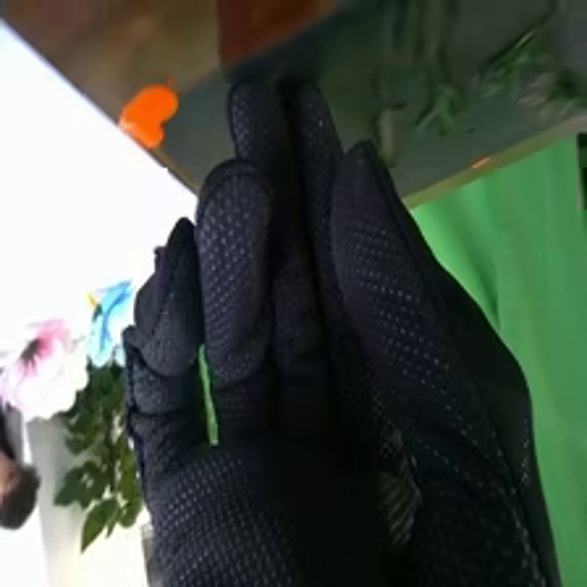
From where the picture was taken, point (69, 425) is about 278cm away.
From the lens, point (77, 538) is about 276cm away.
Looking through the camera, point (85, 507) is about 284cm away.
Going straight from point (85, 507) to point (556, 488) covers 360cm.
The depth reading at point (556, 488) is 122cm.
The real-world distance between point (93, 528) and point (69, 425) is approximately 60cm.
